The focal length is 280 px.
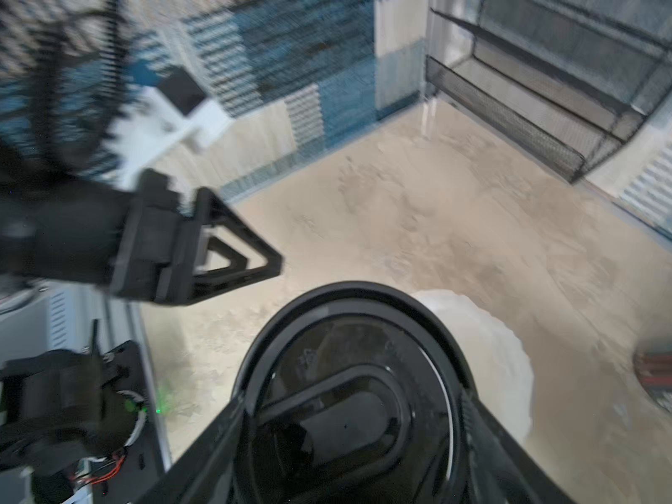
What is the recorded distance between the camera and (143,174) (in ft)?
0.532

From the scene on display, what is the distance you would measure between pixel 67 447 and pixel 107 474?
104mm

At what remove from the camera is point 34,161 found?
0.154 meters

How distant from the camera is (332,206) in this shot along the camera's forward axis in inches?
20.49

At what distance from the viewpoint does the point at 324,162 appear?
0.583 meters

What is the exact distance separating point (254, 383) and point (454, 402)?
0.063 metres

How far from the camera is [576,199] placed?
1.496ft

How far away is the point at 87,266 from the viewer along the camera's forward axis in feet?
0.516

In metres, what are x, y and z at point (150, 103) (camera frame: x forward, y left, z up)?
(0.196, 0.123, 0.092)

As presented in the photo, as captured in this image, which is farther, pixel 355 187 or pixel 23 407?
pixel 355 187

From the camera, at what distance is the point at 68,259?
15.2cm

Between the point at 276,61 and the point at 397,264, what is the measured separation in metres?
0.384

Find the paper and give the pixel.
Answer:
(491, 348)

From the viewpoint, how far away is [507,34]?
0.483m

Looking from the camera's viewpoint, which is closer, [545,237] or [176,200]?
[176,200]

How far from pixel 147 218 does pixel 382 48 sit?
591 mm

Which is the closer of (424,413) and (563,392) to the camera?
(424,413)

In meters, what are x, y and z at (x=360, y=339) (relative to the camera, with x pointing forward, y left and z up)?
(0.102, -0.009, -0.029)
